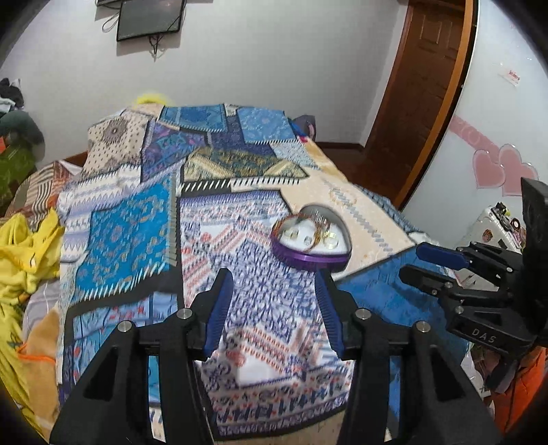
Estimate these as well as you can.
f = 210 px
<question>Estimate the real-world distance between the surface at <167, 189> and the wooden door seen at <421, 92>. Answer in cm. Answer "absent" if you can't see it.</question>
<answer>They're about 202.4 centimetres apart.</answer>
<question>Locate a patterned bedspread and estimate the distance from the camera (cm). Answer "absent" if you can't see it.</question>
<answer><136, 219>, 27.2 centimetres</answer>
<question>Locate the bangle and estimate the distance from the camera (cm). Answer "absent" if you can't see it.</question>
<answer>absent</answer>
